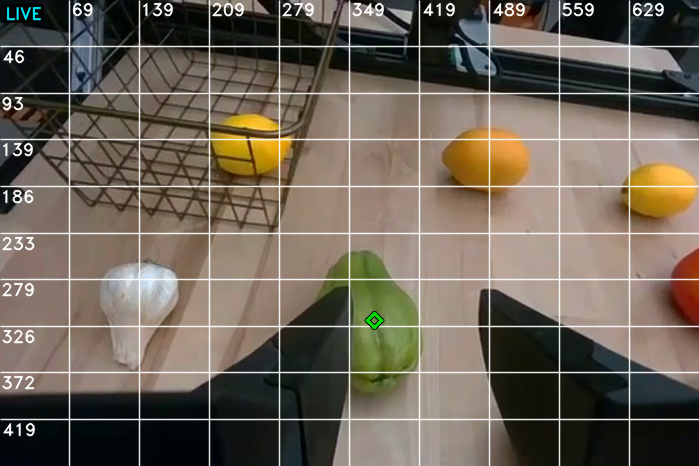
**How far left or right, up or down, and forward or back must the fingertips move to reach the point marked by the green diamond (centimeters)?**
Move the gripper 1.4 cm to the left, 8.2 cm down and 12.4 cm forward.

